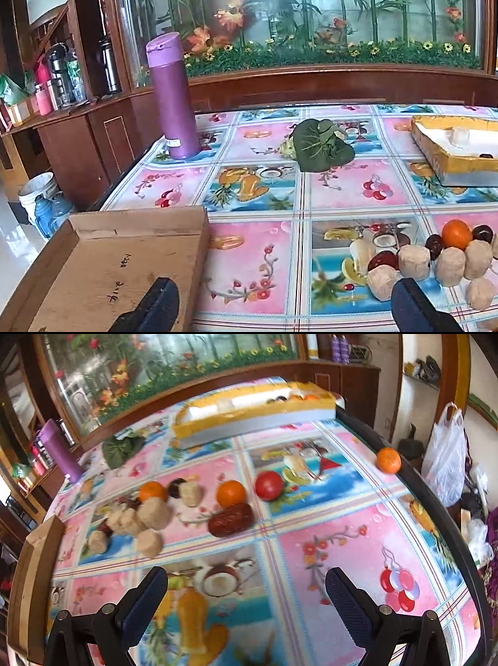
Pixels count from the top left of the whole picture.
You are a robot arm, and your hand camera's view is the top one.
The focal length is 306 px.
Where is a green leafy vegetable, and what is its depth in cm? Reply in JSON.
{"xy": [322, 148], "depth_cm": 45.0}
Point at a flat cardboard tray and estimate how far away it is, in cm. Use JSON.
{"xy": [104, 288], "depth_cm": 27.2}
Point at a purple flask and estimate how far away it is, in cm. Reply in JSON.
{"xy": [173, 105], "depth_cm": 47.6}
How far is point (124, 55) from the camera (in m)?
1.231
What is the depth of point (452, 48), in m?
1.181
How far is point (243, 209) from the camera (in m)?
0.377
